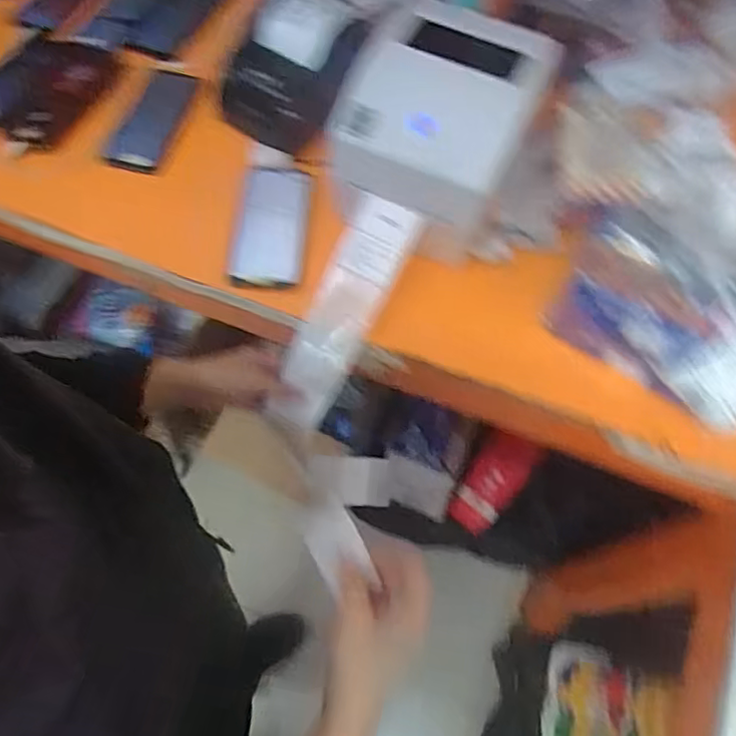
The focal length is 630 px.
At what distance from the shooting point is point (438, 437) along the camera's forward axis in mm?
1035

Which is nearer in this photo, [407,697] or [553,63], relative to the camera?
[553,63]

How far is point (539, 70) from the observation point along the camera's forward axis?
61.2cm

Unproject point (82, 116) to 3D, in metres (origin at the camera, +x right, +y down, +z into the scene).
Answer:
(-0.353, -0.311, 0.777)

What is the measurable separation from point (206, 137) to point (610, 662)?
3.559 ft

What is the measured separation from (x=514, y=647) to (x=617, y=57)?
3.270 feet

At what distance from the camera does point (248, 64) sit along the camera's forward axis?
2.453 feet

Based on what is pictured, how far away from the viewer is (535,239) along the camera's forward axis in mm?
704

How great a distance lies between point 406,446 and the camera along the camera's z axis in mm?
1051

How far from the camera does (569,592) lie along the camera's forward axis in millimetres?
1179

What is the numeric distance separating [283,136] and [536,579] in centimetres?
94.2

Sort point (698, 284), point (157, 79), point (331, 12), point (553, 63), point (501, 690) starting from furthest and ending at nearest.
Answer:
point (501, 690) → point (157, 79) → point (331, 12) → point (553, 63) → point (698, 284)

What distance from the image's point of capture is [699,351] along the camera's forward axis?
0.568 meters

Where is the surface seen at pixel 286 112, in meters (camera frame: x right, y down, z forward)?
(-0.095, -0.297, 0.730)

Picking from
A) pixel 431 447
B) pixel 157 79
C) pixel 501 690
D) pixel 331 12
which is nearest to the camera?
pixel 331 12

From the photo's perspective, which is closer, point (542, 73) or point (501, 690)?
point (542, 73)

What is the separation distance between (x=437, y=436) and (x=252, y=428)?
0.335 meters

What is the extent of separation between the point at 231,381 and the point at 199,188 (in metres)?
0.279

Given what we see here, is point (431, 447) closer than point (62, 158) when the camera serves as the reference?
No

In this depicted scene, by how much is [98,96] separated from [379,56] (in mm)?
386

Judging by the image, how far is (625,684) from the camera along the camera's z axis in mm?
1052

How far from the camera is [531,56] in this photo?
0.629 metres

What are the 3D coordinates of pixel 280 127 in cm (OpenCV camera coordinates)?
(-10.4, -28.5, 74.3)
